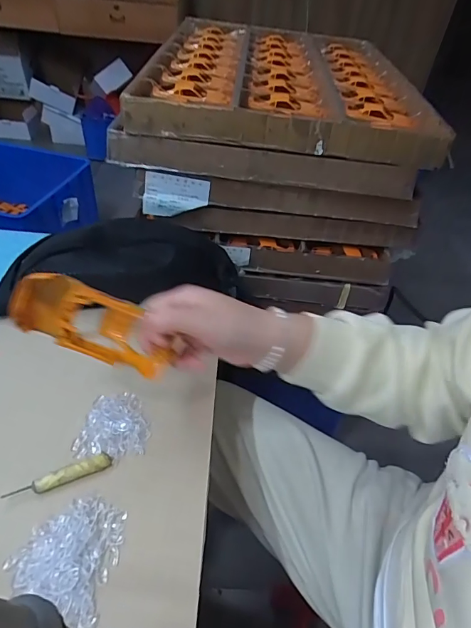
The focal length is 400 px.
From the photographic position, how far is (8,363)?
0.406 meters

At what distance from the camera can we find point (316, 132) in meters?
0.554

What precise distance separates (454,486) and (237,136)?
1.609 feet

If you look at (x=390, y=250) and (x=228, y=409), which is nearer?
(x=228, y=409)

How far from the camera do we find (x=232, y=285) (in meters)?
0.546

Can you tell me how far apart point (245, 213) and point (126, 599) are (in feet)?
1.737

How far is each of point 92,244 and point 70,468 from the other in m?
0.265

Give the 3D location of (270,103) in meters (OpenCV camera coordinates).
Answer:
(0.054, -0.327, 0.625)

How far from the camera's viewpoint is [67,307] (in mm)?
338

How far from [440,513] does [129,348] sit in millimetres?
284

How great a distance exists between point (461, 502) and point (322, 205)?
1.554 ft

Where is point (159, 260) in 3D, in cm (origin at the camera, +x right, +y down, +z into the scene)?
(-9.4, -6.7, 49.9)

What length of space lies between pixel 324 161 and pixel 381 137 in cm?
8.1

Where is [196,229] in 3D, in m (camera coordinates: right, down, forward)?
(-0.066, -0.141, 0.671)

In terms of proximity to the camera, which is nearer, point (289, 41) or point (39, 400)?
point (39, 400)

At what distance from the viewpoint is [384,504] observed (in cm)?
47.7

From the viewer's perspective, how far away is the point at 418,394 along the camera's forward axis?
383mm

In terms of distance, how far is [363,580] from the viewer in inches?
16.83

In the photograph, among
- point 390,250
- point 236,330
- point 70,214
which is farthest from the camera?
point 70,214

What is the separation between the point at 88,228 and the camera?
1.672 feet

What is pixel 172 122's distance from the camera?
56.0 cm

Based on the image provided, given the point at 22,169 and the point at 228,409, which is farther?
the point at 22,169

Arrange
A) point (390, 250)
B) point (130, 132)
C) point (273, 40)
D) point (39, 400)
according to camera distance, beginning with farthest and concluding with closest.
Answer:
point (273, 40), point (390, 250), point (130, 132), point (39, 400)
